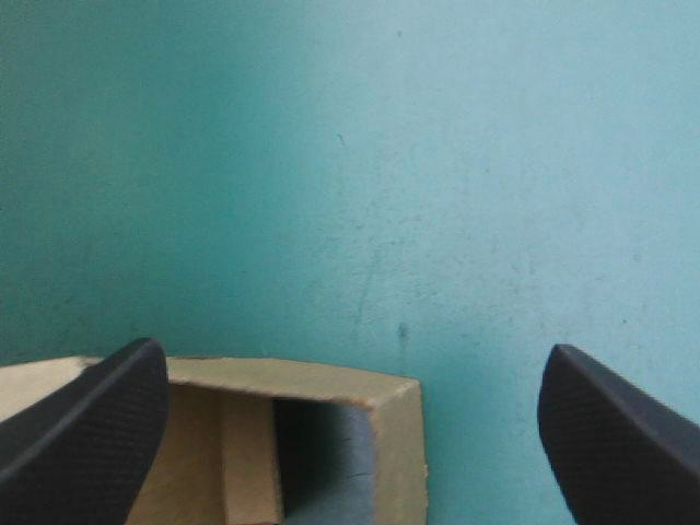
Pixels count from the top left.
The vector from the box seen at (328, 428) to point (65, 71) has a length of 0.353 meters.
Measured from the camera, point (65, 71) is 0.447 meters away.
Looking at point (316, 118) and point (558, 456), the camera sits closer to point (558, 456).
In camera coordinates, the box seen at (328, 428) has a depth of 0.347 meters.
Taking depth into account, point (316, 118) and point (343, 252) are 0.103 meters apart.
